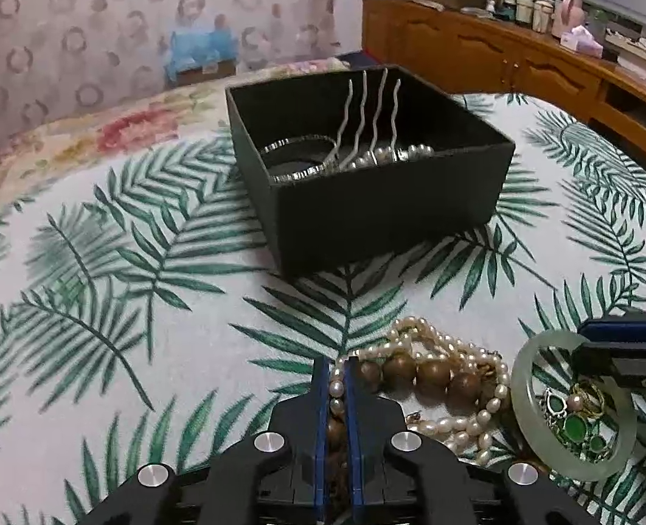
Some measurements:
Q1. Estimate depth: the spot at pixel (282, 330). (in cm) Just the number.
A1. 16.0

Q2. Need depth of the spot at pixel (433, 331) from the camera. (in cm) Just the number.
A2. 14.9

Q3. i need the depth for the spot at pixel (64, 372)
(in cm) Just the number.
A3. 14.1

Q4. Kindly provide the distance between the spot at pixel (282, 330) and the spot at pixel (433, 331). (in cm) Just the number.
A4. 6.4

